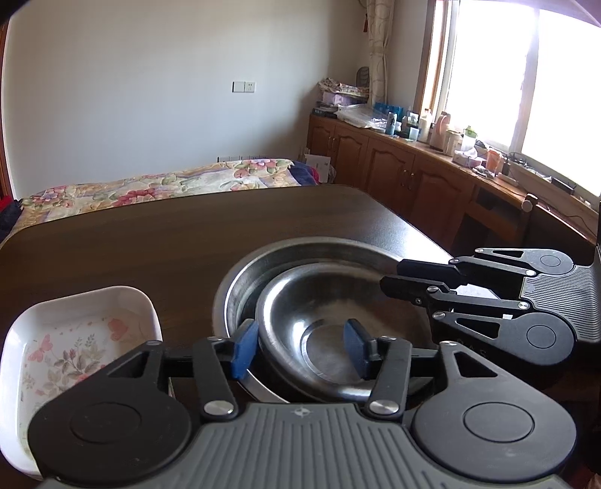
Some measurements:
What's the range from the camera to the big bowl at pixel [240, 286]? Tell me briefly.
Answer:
From the lens, the big bowl at pixel [240, 286] is about 18.6 centimeters away.
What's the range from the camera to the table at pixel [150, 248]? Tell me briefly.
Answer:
From the lens, the table at pixel [150, 248] is about 30.4 centimeters away.
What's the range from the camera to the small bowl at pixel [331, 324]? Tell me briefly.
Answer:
From the lens, the small bowl at pixel [331, 324] is about 20.4 centimeters away.
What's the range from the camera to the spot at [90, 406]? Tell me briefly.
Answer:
From the lens, the spot at [90, 406] is about 5.0 centimeters away.
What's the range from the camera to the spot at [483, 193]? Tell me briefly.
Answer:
From the lens, the spot at [483, 193] is about 105.7 centimeters away.
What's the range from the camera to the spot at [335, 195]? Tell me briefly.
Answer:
From the lens, the spot at [335, 195] is about 50.6 centimeters away.
